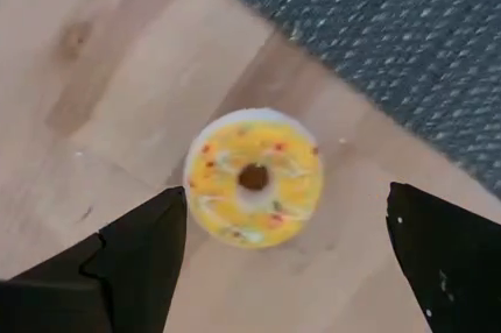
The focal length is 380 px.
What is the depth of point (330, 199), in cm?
17.7
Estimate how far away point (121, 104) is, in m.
0.154
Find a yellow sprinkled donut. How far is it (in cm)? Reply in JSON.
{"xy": [252, 169], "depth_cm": 12.6}
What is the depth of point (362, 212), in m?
0.181
